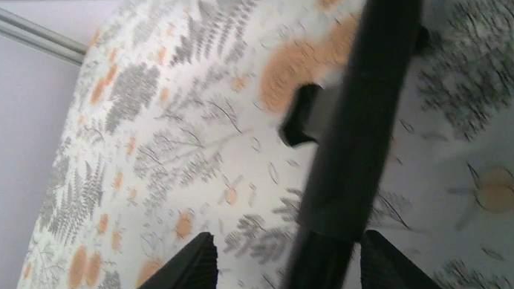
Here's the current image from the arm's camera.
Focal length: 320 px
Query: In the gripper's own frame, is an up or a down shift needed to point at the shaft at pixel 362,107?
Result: Shift up.
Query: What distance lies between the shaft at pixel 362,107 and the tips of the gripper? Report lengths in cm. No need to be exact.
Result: I estimate 5 centimeters.
